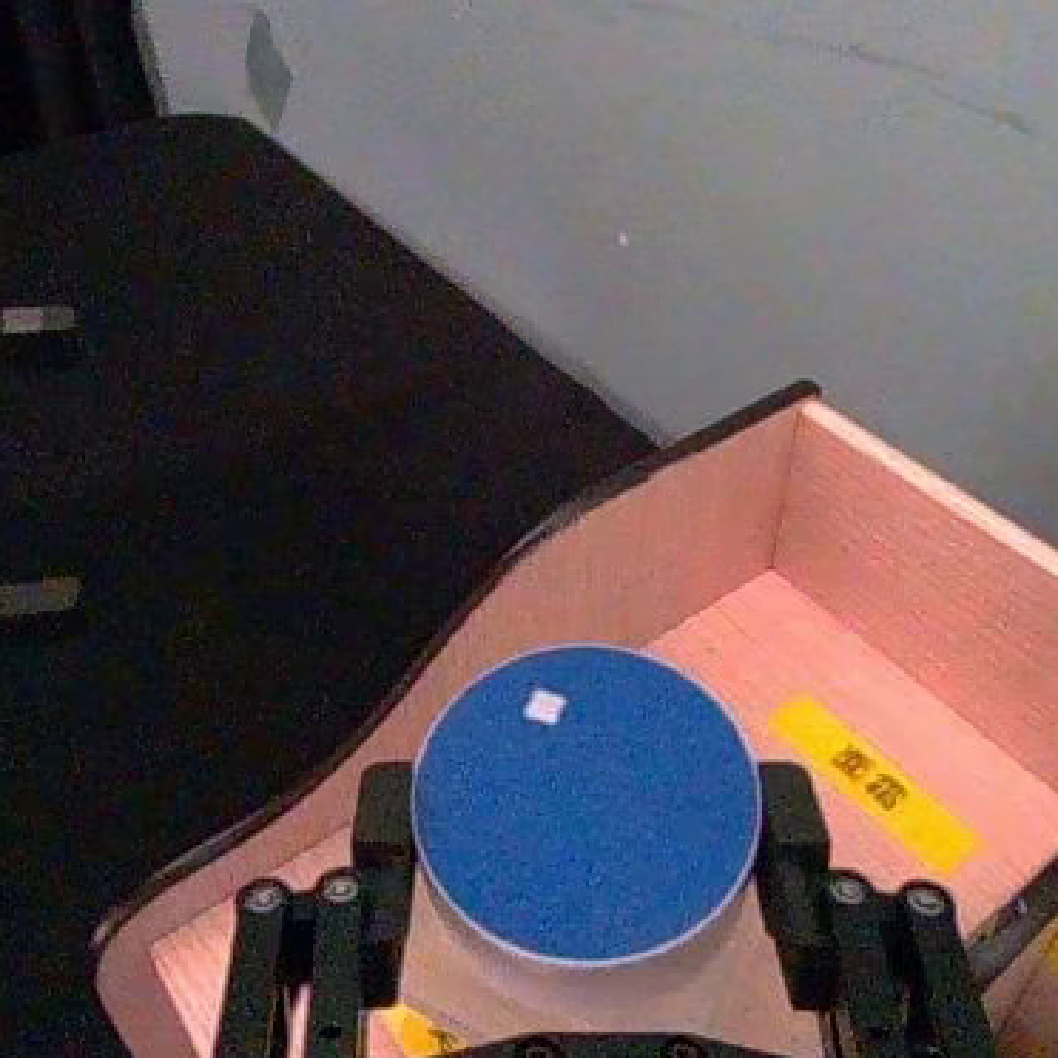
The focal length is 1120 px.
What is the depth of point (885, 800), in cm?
24.0
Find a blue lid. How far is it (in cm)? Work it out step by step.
Position in the image: (584, 803)
Edges: (413, 816), (759, 797)
Span in pixels = √((759 − 413)² + (816 − 797)²) = 347 px
Physical span ≈ 4.6 cm
Depth = focal length × physical span ÷ span in pixels = 1120 × 4.6 ÷ 347 = 14.8 cm
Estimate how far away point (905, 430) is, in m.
0.357
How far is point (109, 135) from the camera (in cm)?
71.4
